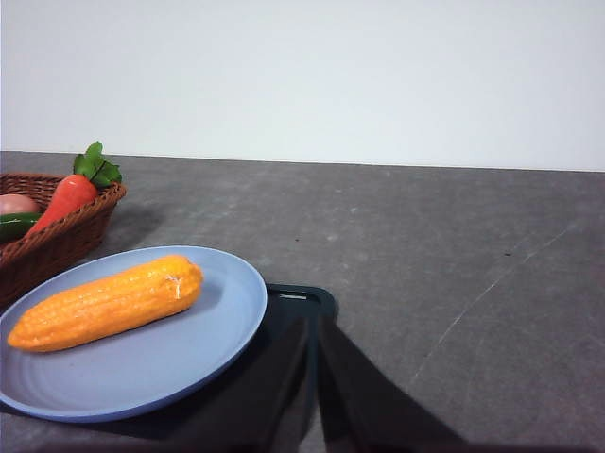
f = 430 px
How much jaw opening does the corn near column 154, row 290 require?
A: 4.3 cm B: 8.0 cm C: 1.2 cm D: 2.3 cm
A
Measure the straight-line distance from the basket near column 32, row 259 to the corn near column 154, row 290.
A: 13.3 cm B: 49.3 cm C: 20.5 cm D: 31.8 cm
A
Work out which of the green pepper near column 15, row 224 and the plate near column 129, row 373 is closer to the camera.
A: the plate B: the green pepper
A
